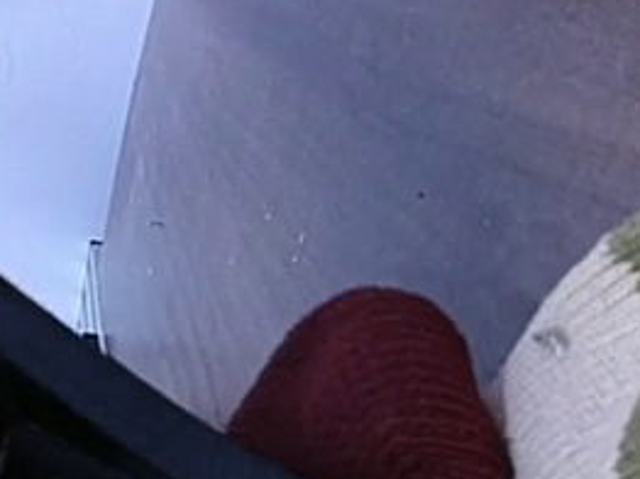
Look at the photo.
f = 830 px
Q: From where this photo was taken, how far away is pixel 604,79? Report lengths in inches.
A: It's 3.7 inches away.
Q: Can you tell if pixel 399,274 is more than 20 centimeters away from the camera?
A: no
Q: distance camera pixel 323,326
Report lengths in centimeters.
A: Its depth is about 11.1 centimeters.
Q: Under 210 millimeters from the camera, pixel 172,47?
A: no
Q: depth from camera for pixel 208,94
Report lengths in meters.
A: Maybe 0.287 meters.
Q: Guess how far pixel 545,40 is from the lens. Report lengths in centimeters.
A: Somewhere near 10.7 centimeters.
